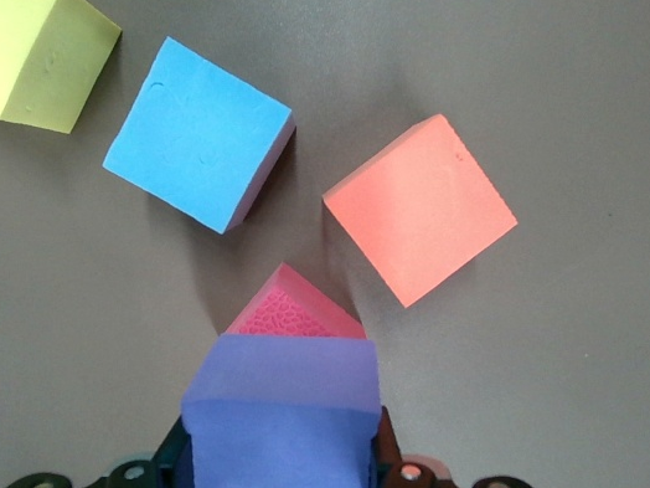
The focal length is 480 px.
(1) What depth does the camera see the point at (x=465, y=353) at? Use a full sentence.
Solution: Measured from the camera, the point at (x=465, y=353) is 280 millimeters away.
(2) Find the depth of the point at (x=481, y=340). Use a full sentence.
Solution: The camera's distance to the point at (x=481, y=340) comes out to 279 millimeters.
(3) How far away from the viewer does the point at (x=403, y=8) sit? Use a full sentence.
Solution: Looking through the camera, the point at (x=403, y=8) is about 256 millimeters away.
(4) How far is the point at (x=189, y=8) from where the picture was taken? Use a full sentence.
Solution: The distance from the camera to the point at (x=189, y=8) is 253 millimeters.
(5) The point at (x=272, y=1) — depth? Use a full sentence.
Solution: The distance from the camera to the point at (x=272, y=1) is 253 millimeters.
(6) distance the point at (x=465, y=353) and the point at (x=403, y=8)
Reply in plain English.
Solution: Straight-line distance, the point at (x=465, y=353) to the point at (x=403, y=8): 193 millimeters.
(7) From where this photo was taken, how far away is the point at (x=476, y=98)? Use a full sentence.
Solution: Looking through the camera, the point at (x=476, y=98) is about 262 millimeters away.
